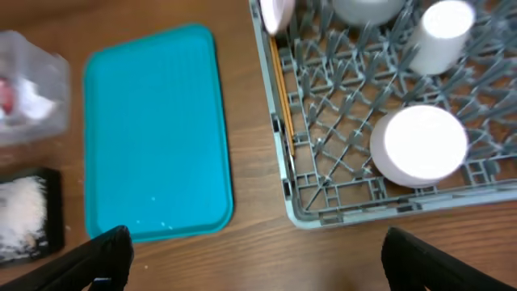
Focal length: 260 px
Horizontally, the white cup near (418,141) is offset from the gripper to the right.
From the viewpoint of this photo, the grey dish rack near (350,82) is 44.6 cm away.
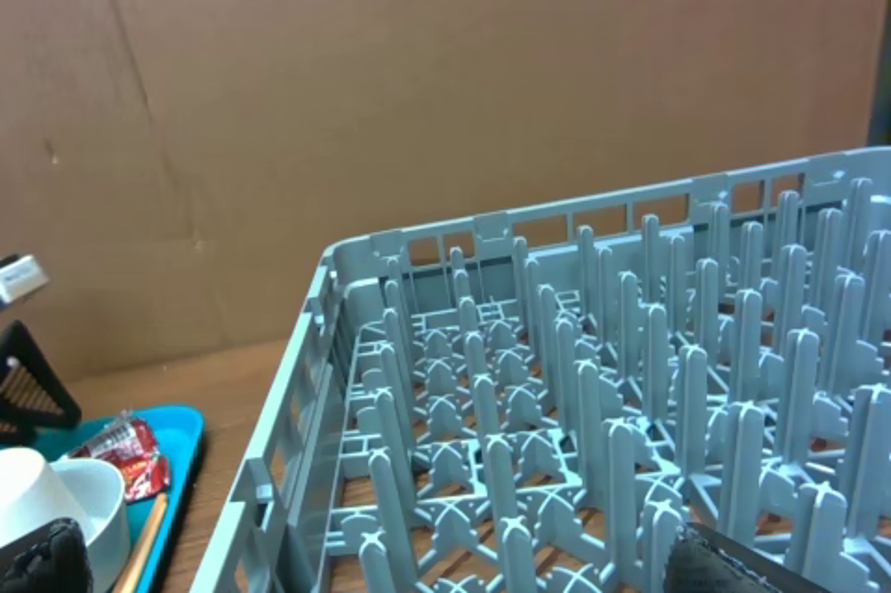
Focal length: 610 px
Horizontally, the white cup is offset from the gripper to the left.
From the viewpoint of this photo, the red wrapper is 41.8 cm away.
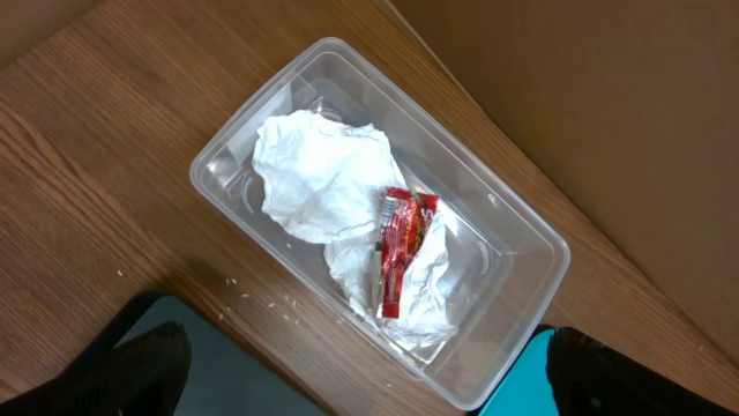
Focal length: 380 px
Horizontally, the red wrapper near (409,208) is offset from the gripper to the right.
From the viewpoint of this photo, the red wrapper is 40.1 cm away.
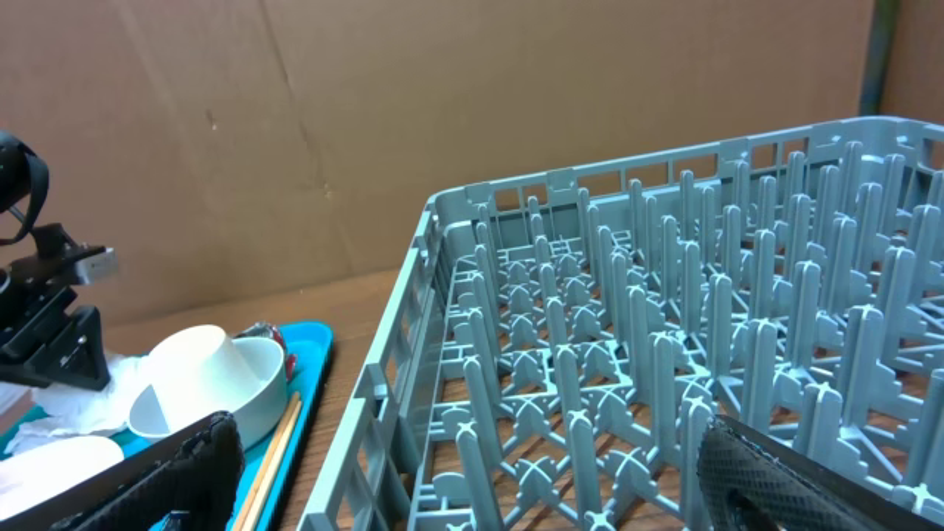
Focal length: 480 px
Horizontally, the white cup is offset from the gripper to the left.
From the viewpoint of this photo, the white cup is 35.4 cm away.
